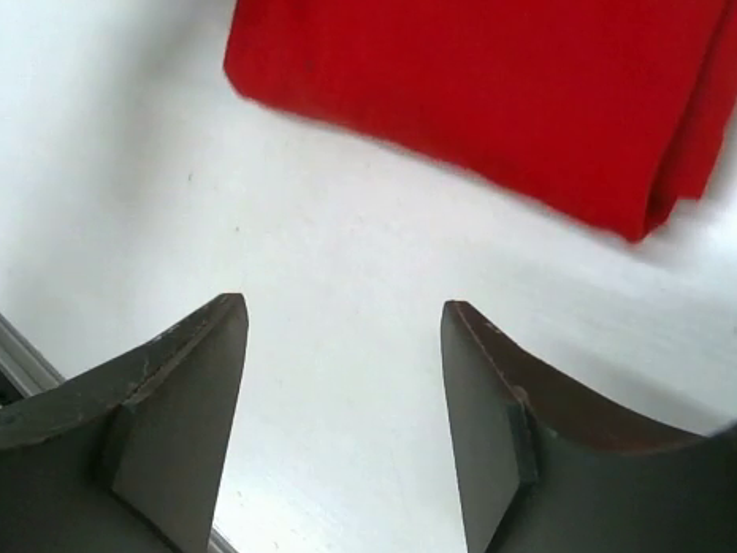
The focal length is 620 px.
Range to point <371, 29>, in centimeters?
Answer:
26.9 cm, roughly.
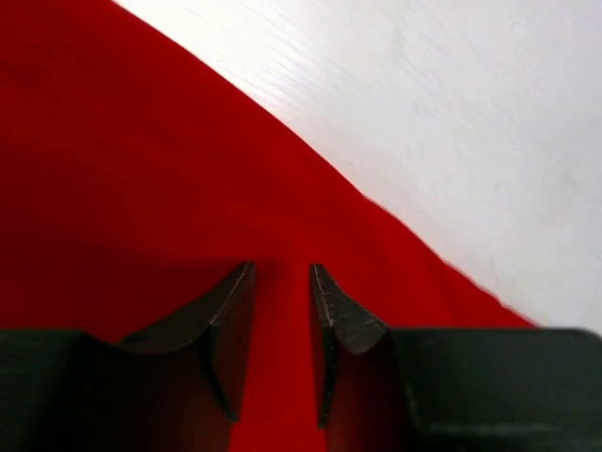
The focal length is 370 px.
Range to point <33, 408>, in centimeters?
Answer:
3.1 cm, roughly.
